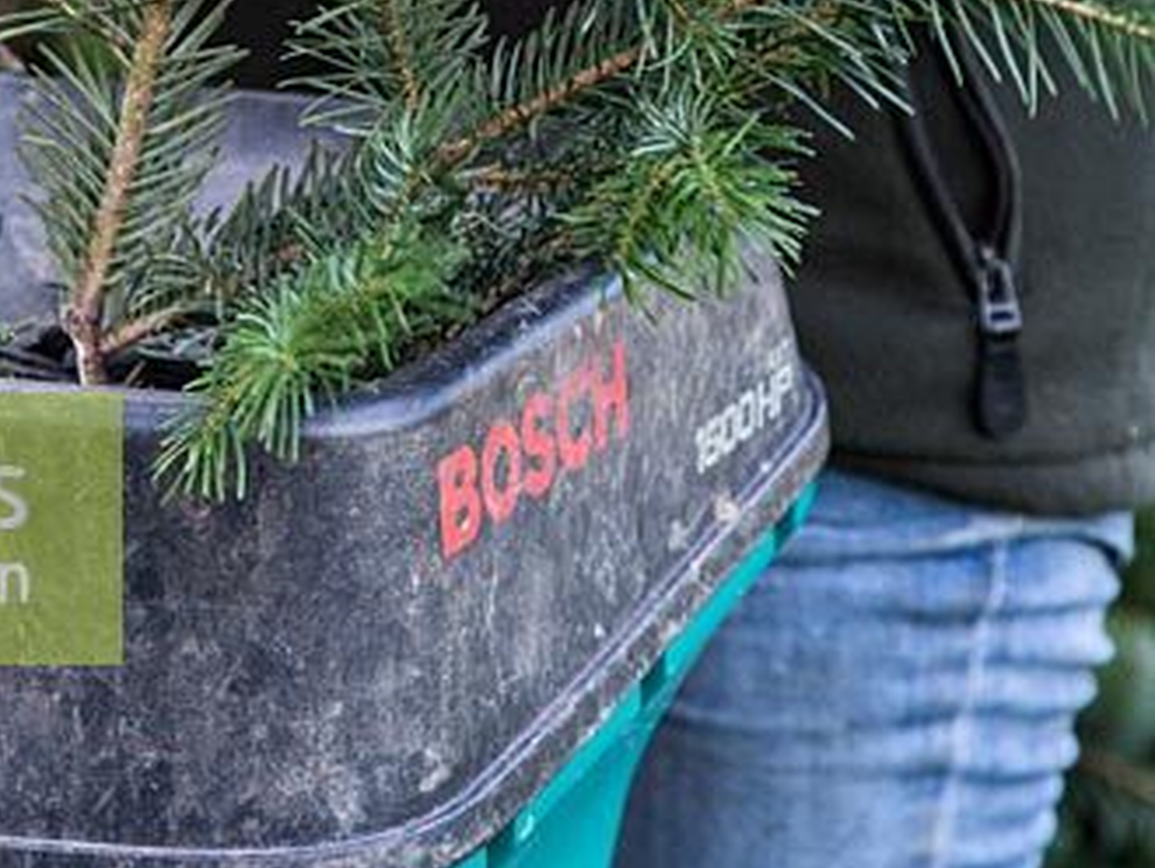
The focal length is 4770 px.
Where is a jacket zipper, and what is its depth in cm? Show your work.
Location: (981, 246)
Opposite edges: (946, 36), (1009, 439)
Span in the image = √((1009 − 946)² + (439 − 36)²) = 408 px
Real span ≈ 15.1 cm
Distance from the camera = focal length × real span / span in the image = 4770 × 15.1 / 408 = 176.5 cm
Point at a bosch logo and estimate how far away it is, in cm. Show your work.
Location: (533, 449)
Opposite edges: (442, 523), (628, 372)
Span in the image = √((628 − 442)² + (523 − 372)²) = 240 px
Real span ≈ 7.1 cm
Distance from the camera = focal length × real span / span in the image = 4770 × 7.1 / 240 = 141.1 cm
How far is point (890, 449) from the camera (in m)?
1.79
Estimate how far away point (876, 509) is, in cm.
182.2
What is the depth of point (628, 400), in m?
1.48
